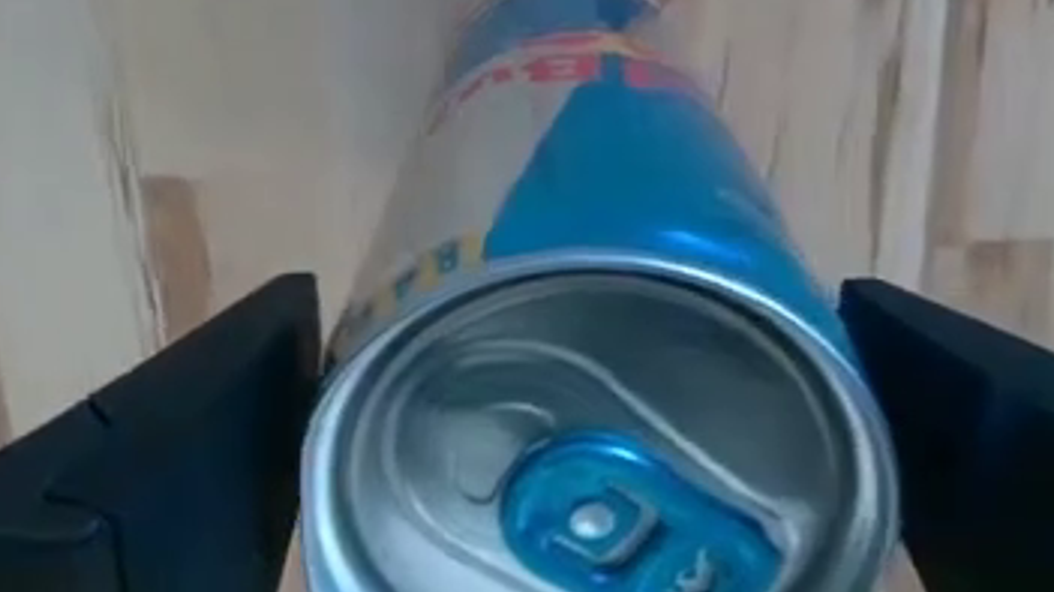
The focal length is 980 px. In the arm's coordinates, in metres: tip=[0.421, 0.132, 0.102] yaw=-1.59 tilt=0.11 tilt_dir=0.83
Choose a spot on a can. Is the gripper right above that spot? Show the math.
Can: pixel (602, 509)
Where the gripper would land: (604, 318)
Error right in the picture ≈ 0.000 m
Error up in the picture ≈ -0.004 m
Picture right, in the arm's axes = (cos(yaw), sin(yaw)) = (cos(-1.59), sin(-1.59)) = (-0.019, -1.000)
Picture up, in the arm's axes = (-sin(yaw), cos(yaw)) = (1.000, -0.019)
Move = error right × picture right + error up × picture up = 0.000 × (-0.019, -1.000) + (-0.004) × (1.000, -0.019) = (-0.004, 0.000) m
Goal = tip + move = (0.421, 0.132) + (-0.004, 0.000) = (0.417, 0.132) m
Length of the move = √((-0.004)² + 0.000²) = 0.004 m
Lined up (within 0.02 m)? 0.004 < 0.02, so yes
